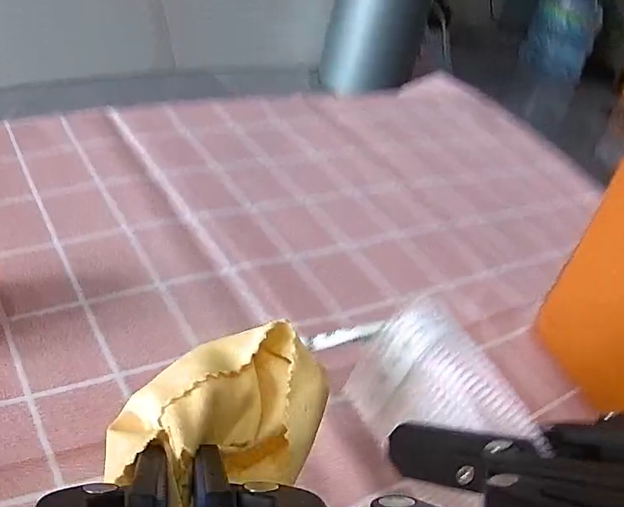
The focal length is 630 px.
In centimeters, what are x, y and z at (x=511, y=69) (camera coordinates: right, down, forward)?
(77.5, -69.5, 220.9)

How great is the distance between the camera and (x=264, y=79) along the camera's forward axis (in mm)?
1583

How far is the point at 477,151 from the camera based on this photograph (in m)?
0.509

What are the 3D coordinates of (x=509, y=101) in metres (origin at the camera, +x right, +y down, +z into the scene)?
(0.664, -0.503, 1.949)

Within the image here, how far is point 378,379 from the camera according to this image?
202 millimetres

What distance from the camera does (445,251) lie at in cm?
37.8

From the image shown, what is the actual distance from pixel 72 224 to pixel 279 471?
0.222 metres

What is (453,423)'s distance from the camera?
0.187 metres

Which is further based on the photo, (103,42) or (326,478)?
(103,42)

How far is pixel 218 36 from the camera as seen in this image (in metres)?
1.488

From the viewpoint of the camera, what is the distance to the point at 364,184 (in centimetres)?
41.4

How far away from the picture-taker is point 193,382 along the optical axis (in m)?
0.135

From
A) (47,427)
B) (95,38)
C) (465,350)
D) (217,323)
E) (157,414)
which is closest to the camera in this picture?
(157,414)

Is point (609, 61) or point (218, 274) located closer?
point (218, 274)

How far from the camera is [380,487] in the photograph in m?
0.233

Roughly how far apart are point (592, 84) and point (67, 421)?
107.69 inches

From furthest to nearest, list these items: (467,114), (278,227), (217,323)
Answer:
(467,114) → (278,227) → (217,323)

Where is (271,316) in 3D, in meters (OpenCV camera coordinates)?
(-0.019, 0.030, 0.294)

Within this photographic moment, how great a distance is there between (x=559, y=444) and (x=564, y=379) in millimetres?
134

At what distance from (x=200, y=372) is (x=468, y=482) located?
8.8 centimetres

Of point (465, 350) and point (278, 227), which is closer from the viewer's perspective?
point (465, 350)

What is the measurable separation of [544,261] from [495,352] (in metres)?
0.114

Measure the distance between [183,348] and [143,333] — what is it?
0.019m
